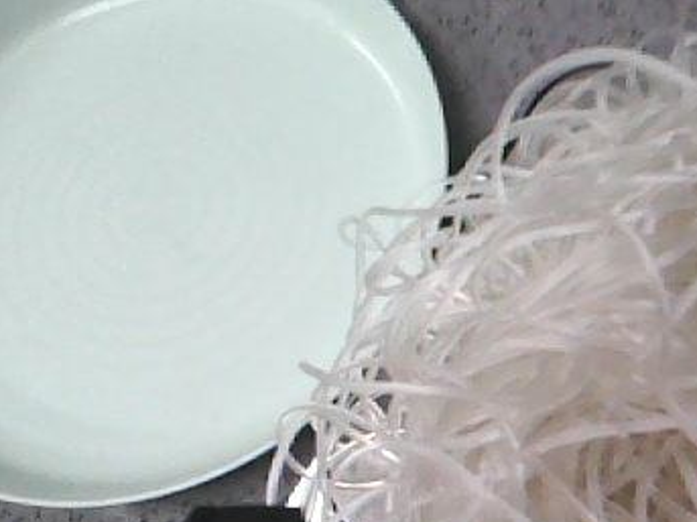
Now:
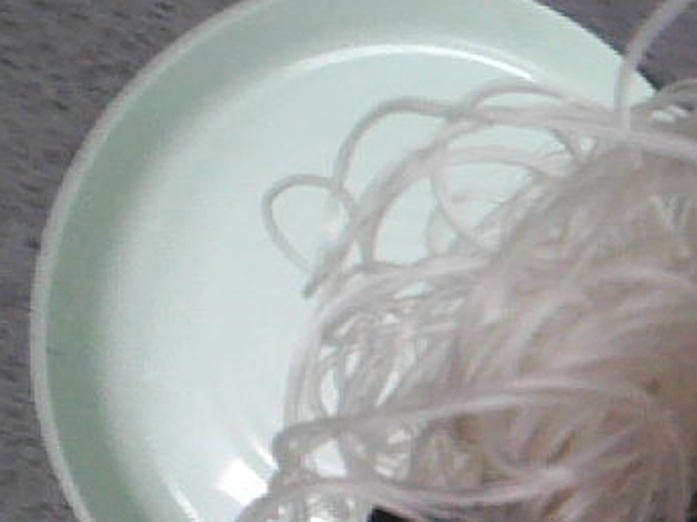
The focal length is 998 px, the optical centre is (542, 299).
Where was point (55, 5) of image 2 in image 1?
out of view
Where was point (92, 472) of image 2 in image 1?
out of view
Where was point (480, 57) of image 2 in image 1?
out of view
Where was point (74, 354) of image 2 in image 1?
out of view
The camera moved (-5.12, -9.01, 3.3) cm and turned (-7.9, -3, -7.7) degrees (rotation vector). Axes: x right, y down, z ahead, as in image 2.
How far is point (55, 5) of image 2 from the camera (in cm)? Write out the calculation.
Match in image 1: out of view, so can't triangulate
Estimated depth ≈ 31.3 cm
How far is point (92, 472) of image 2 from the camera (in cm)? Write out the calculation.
Match in image 1: out of view, so can't triangulate
Estimated depth ≈ 26.2 cm
